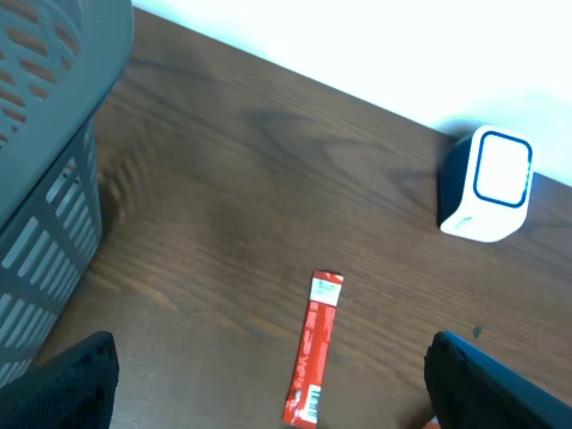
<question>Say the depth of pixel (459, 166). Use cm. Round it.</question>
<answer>48 centimetres</answer>
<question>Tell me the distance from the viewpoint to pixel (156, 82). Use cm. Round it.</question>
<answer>47 centimetres</answer>
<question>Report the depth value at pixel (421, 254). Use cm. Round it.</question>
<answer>49 centimetres</answer>
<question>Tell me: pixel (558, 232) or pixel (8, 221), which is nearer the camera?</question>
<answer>pixel (8, 221)</answer>
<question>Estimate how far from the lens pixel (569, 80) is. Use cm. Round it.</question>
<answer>45 centimetres</answer>
